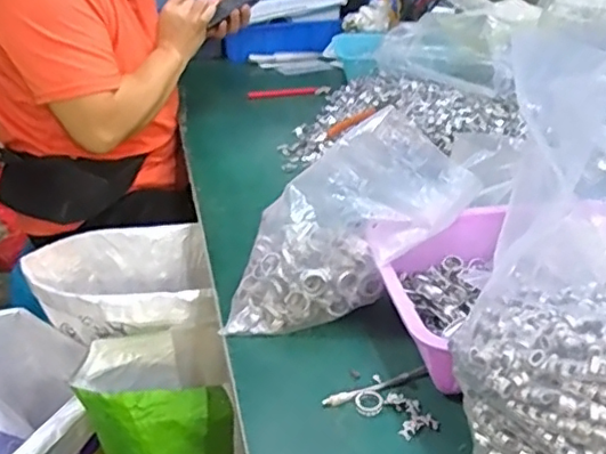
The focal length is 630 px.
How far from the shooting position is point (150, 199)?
1.11 metres

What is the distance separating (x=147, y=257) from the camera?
91.8 cm

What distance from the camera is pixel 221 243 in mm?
781

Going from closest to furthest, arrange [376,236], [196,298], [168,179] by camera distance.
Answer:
[376,236] → [196,298] → [168,179]

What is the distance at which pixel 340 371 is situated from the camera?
57.5cm

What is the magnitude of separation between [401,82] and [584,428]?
0.89 meters

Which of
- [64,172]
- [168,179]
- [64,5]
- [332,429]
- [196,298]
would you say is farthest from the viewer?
[168,179]

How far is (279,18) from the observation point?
1450mm

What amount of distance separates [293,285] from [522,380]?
281 millimetres

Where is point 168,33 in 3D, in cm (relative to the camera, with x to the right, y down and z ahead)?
(-21.8, -31.4, 105.0)

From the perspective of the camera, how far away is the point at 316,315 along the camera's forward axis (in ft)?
2.06

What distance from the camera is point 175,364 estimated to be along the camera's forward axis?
833 millimetres

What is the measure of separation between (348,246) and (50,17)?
1.864 ft

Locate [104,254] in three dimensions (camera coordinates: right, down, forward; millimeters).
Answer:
(-285, 40, 937)

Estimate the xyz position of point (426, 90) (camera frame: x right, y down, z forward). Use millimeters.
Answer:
(215, -237, 1093)

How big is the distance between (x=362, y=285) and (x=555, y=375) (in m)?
0.28

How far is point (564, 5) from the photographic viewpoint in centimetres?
147.5

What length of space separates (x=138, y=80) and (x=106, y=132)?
100 millimetres

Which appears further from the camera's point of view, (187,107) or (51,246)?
(187,107)

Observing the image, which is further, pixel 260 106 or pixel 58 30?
pixel 260 106

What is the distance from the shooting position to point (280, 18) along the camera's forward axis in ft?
4.76

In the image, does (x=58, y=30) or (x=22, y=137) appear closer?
(x=58, y=30)

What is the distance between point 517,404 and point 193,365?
1.832 ft
